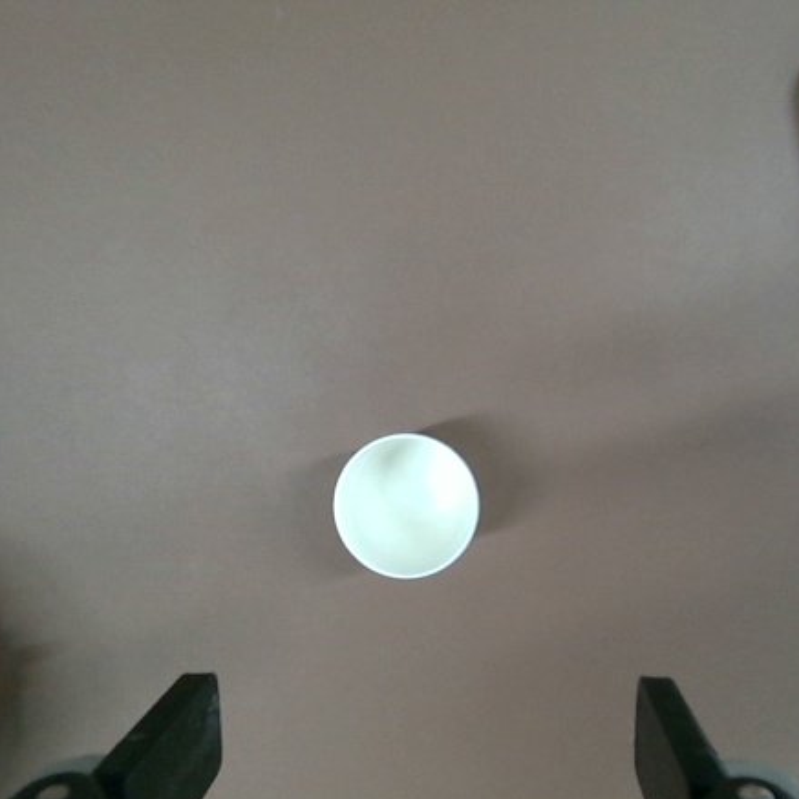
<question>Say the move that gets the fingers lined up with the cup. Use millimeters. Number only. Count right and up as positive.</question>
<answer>[-32, +8]</answer>
